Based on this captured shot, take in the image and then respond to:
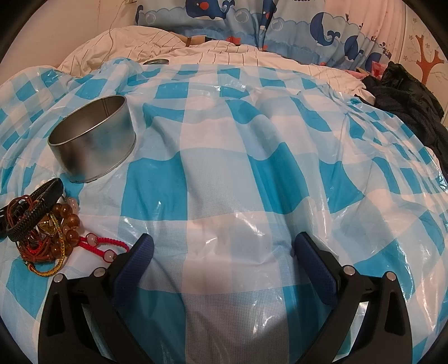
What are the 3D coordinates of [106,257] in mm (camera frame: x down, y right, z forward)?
(45, -76, 87)

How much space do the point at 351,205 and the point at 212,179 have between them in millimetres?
127

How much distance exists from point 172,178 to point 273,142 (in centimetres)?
9.3

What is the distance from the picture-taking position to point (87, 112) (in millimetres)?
148

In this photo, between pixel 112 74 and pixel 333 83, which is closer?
pixel 112 74

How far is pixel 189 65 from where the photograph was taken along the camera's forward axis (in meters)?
0.425

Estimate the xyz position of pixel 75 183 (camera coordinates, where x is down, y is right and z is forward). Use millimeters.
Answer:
(-5, -148, 124)

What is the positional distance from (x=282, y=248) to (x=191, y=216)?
0.062m

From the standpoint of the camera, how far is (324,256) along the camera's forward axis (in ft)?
0.251

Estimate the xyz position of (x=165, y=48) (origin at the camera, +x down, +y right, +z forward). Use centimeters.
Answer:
(-66.3, -28.0, 58.4)

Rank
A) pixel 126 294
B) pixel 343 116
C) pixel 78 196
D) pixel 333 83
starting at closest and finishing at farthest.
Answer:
pixel 126 294
pixel 78 196
pixel 343 116
pixel 333 83

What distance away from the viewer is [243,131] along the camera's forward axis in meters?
0.164

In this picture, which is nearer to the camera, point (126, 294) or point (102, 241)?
point (126, 294)

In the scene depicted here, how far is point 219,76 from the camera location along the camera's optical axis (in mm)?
291

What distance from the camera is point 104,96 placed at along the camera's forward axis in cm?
19.9

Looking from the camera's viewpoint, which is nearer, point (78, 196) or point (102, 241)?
point (102, 241)

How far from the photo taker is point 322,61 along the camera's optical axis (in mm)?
660

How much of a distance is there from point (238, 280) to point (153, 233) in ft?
0.197

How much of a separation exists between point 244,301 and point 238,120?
0.167 metres

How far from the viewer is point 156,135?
156 mm

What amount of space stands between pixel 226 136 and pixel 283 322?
0.150 meters

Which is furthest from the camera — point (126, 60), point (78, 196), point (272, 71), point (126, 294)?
point (272, 71)

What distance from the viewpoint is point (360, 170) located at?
6.06 inches
